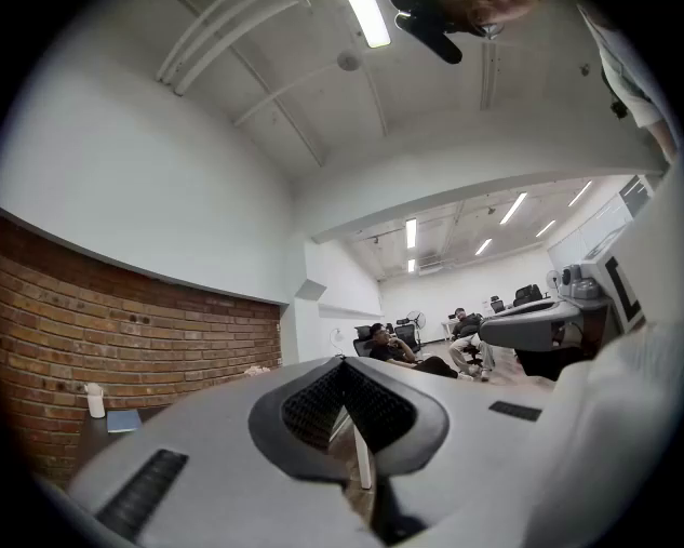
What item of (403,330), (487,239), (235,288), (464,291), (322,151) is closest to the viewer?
(235,288)

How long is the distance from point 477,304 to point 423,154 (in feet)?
19.688

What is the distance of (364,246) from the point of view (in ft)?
13.744

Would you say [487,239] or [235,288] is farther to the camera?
[487,239]

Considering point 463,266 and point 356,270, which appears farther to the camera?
point 463,266

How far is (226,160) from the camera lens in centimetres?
106.1

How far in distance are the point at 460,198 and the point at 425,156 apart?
61.6cm

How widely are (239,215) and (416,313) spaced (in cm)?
603.2

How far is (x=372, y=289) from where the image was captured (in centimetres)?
522.1

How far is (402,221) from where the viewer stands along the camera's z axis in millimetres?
3380

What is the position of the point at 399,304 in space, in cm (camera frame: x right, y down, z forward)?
(215.1, 114.1, 586.6)

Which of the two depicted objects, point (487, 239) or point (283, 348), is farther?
point (487, 239)

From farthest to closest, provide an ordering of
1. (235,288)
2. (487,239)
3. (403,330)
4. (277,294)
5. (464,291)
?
(464,291), (487,239), (403,330), (277,294), (235,288)

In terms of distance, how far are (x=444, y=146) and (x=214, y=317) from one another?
273.4 centimetres

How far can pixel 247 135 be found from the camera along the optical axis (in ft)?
4.419

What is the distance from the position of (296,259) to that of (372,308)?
3427 millimetres

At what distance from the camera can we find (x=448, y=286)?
18.054 ft

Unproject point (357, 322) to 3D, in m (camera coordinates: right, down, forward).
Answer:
(0.356, 1.151, 3.735)

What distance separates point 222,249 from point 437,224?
4.433 m

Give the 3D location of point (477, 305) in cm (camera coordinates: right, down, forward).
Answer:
(505.7, 117.8, 501.5)

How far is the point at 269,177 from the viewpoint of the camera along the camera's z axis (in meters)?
1.640

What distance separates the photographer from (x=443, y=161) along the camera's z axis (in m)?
1.374

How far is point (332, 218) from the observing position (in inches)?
67.73
